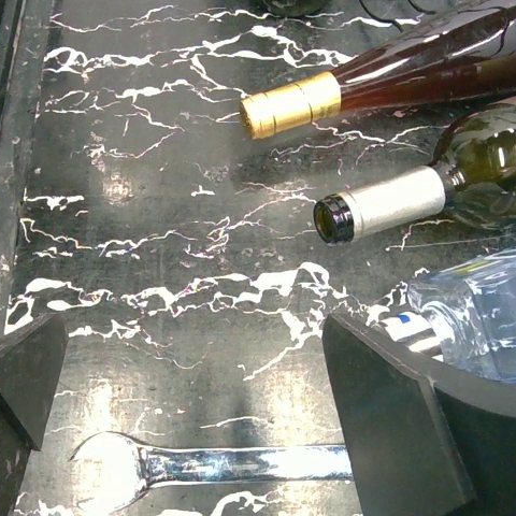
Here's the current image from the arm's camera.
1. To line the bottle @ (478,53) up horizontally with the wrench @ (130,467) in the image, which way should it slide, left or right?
Left.
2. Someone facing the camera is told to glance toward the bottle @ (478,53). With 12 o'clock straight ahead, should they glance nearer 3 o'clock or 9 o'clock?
9 o'clock.
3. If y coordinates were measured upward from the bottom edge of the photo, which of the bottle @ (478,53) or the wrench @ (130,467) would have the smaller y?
The wrench.
